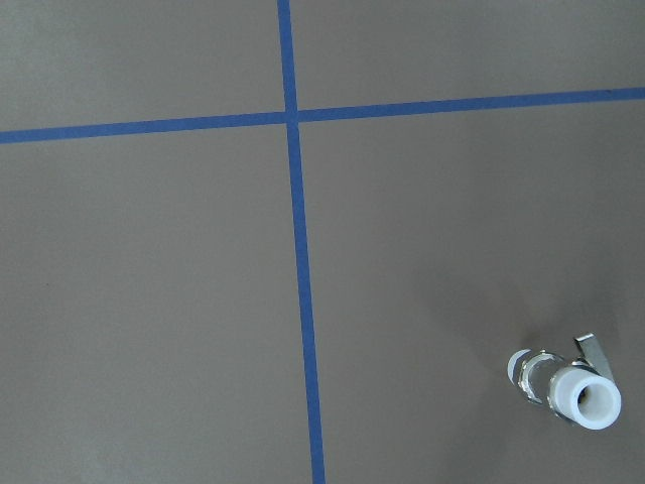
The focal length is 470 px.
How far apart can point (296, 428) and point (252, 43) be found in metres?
0.32

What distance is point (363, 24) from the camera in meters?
0.39

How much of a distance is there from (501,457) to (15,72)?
513 mm

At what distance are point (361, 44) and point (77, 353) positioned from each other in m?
0.35

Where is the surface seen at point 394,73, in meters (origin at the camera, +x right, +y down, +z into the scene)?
(0.060, -0.143, 0.392)

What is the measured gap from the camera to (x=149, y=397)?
38.0 centimetres

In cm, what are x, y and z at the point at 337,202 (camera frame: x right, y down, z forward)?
(1.2, -3.5, 38.8)

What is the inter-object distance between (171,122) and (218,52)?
0.07 meters

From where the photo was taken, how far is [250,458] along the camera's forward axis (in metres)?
0.38

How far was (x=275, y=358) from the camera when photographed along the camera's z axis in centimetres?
38.3

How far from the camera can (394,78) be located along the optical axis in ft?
1.29

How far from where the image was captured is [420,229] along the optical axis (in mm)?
388

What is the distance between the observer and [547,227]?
15.35 inches

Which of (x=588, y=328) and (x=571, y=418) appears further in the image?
(x=588, y=328)

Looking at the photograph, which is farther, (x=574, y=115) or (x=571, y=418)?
(x=574, y=115)

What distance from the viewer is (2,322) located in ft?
1.25

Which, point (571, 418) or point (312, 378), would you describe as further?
point (312, 378)

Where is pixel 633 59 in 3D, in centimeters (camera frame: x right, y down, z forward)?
(26.5, -15.7, 39.6)

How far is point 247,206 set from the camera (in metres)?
0.39

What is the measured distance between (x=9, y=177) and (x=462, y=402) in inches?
16.38

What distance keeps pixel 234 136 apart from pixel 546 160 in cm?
26.2
